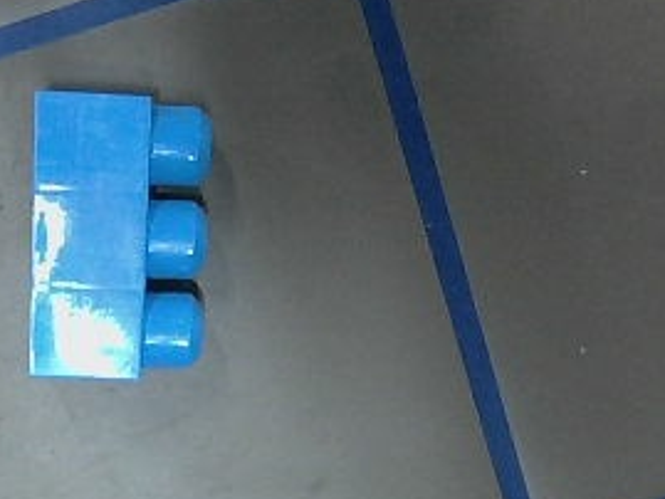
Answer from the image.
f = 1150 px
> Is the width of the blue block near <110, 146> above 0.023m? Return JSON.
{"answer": true}
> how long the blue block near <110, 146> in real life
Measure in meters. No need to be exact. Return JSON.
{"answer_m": 0.09}
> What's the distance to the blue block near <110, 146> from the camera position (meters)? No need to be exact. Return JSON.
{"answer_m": 0.37}
